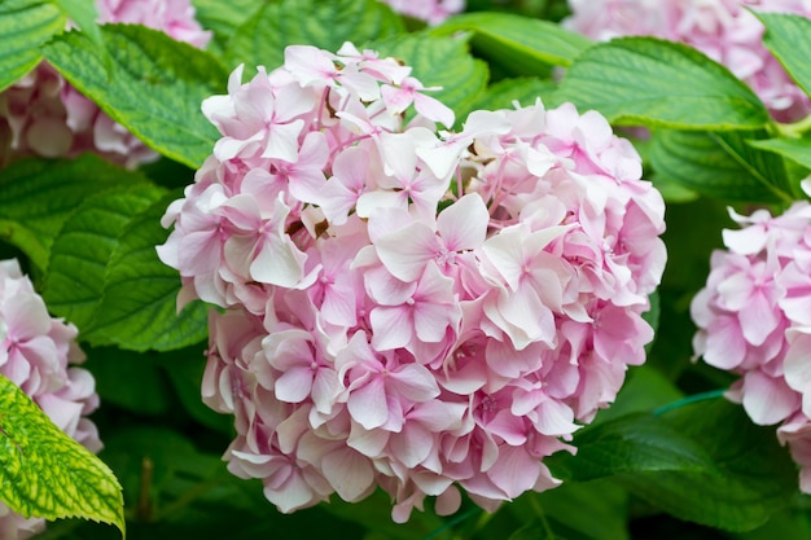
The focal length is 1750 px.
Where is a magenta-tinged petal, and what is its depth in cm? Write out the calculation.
Position in the image: (407, 250)
Endpoints: (384, 264), (435, 235)
Size in the image = sqrt((435 - 384)^2 + (264 - 235)^2) = 59 px
Real size: about 2.0 cm
Depth = focal length * real size / size in the image = 1750 * 2.0 / 59 = 59.3 cm
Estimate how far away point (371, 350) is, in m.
0.594
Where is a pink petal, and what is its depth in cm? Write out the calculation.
Position in the image: (349, 474)
Endpoints: (329, 453), (367, 494)
Size in the image = sqrt((367 - 329)^2 + (494 - 453)^2) = 56 px
Real size: about 1.9 cm
Depth = focal length * real size / size in the image = 1750 * 1.9 / 56 = 59.4 cm
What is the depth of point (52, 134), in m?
0.801
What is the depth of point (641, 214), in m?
0.635
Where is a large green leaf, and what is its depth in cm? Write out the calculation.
Position in the image: (660, 87)
Endpoints: (569, 69), (766, 110)
Size in the image = sqrt((766 - 569)^2 + (110 - 69)^2) = 201 px
Real size: about 8.8 cm
Depth = focal length * real size / size in the image = 1750 * 8.8 / 201 = 76.6 cm
